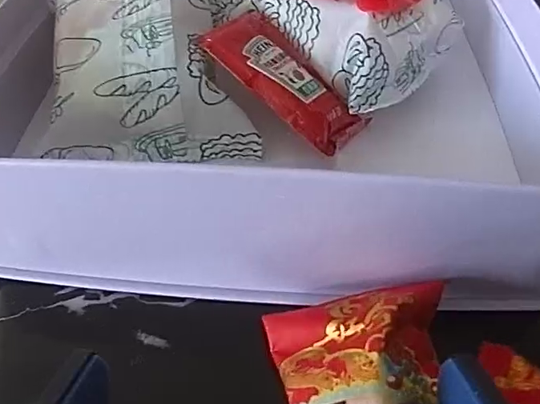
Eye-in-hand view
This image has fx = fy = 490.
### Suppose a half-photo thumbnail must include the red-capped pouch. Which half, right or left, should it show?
right

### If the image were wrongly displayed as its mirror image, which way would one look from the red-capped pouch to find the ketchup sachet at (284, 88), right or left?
right

